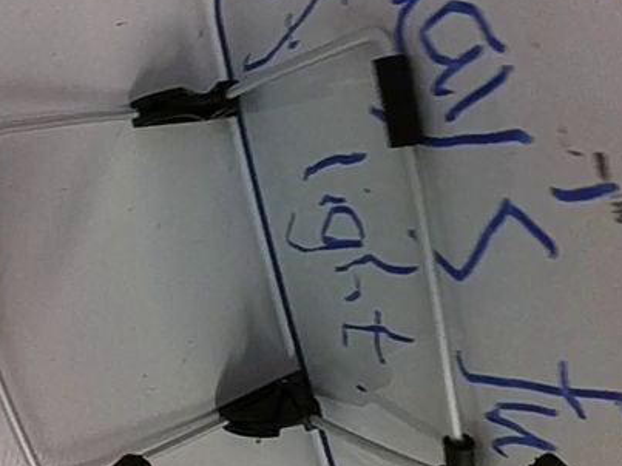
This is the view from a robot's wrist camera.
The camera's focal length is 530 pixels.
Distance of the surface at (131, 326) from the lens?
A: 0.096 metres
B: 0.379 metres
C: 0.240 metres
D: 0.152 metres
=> C
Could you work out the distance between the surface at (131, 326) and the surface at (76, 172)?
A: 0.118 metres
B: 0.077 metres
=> B
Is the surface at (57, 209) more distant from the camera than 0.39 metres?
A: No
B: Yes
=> A
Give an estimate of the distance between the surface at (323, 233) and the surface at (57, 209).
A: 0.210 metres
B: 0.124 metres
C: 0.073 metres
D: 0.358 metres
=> B
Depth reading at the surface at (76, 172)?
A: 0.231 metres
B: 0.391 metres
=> A
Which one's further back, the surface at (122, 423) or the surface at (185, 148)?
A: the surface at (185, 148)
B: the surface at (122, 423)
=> A
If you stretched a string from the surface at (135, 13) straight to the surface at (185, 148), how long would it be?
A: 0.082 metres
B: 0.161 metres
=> A
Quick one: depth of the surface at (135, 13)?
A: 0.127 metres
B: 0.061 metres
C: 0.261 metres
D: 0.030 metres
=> C
